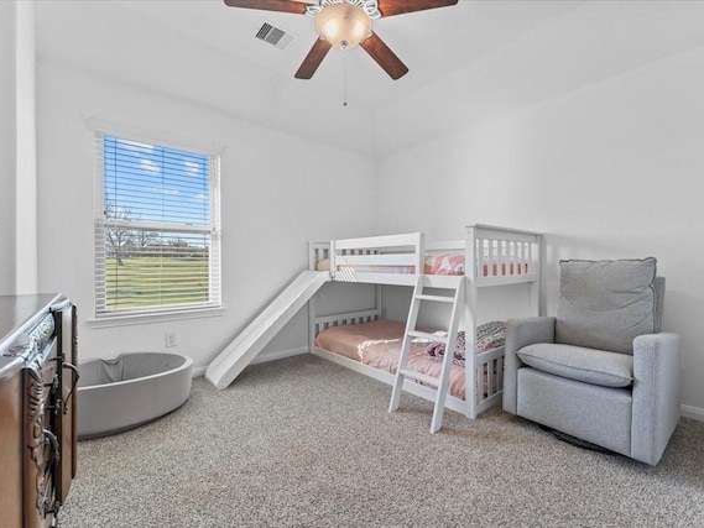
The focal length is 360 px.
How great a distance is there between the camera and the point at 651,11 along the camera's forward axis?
6.87 feet

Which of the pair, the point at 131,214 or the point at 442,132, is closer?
the point at 131,214

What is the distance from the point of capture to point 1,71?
1.71 metres

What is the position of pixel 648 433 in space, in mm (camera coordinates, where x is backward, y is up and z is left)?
(-1597, -789, -1384)

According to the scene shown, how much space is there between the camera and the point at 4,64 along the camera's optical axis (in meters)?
1.72

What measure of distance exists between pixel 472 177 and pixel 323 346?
7.48ft

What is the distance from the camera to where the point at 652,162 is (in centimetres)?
235

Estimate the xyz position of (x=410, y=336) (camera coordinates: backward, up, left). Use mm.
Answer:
(-2465, -507, -409)

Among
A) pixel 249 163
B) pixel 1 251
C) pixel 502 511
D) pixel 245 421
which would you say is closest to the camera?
pixel 502 511

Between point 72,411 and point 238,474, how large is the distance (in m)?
0.77

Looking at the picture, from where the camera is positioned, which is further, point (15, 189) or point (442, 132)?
point (442, 132)

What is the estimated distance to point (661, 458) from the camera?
1.72 m

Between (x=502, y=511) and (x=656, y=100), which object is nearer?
(x=502, y=511)

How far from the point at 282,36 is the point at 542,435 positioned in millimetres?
3172

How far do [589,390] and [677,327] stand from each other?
1046mm

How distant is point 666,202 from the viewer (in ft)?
7.53

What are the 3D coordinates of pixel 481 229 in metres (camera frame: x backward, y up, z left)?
(-2.36, 0.23, -0.88)

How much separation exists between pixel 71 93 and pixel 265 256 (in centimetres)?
187

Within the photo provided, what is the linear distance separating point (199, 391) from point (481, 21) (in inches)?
133

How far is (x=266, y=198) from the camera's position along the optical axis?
3.59 m

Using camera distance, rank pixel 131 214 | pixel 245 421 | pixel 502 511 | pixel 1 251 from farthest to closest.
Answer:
1. pixel 131 214
2. pixel 245 421
3. pixel 1 251
4. pixel 502 511

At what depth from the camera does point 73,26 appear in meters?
2.43

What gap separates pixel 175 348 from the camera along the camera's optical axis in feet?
10.2
